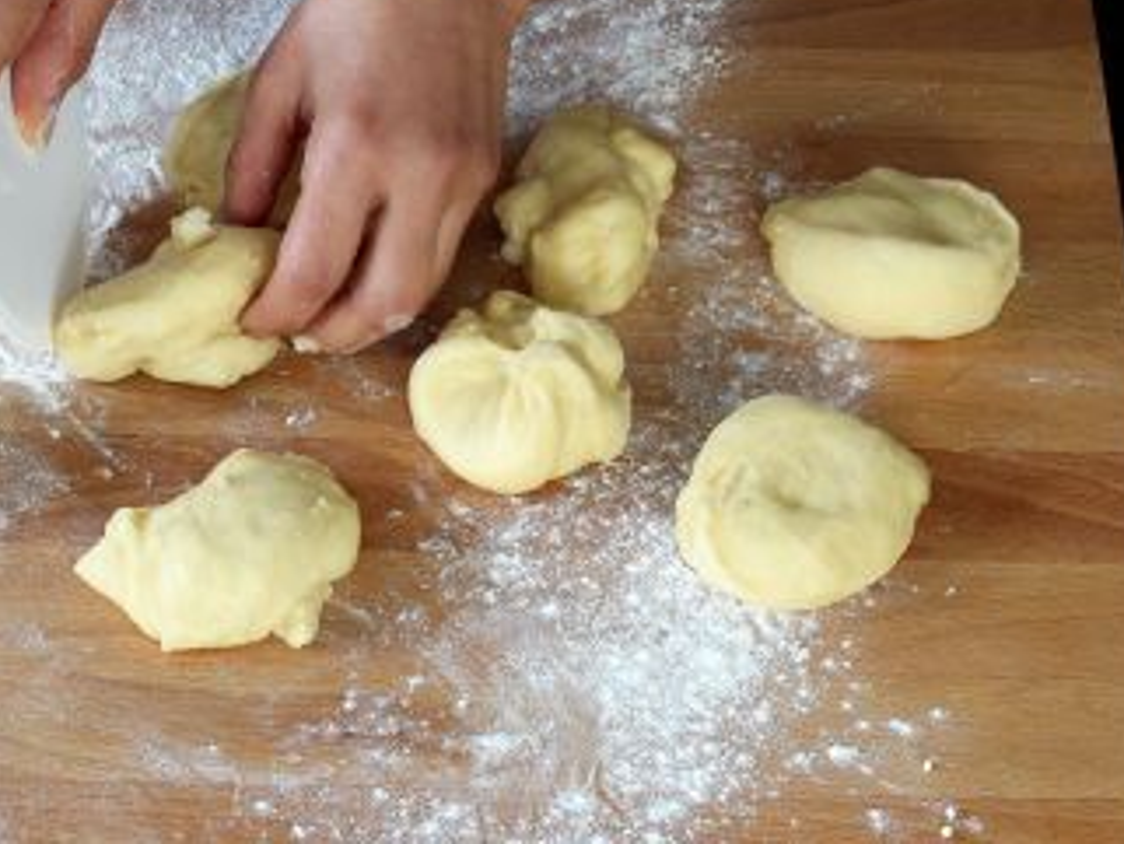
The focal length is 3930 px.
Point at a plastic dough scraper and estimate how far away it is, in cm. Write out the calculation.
Position in the image: (22, 215)
Endpoints: (8, 71), (26, 344)
Size in pixels = √((26 - 8)² + (344 - 71)²) = 274 px
Actual size ≈ 8.5 cm
Depth = focal length · actual size / size in pixels = 3930 · 8.5 / 274 = 121.9 cm
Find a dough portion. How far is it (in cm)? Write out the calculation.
Position in the image: (229, 555)
Endpoints: (92, 586), (358, 516)
Size in pixels = √((358 - 92)² + (586 - 516)²) = 275 px
Actual size ≈ 8.3 cm
Depth = focal length · actual size / size in pixels = 3930 · 8.3 / 275 = 118.6 cm
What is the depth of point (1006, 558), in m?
1.21
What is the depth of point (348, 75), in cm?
121.0
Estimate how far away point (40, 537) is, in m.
1.22
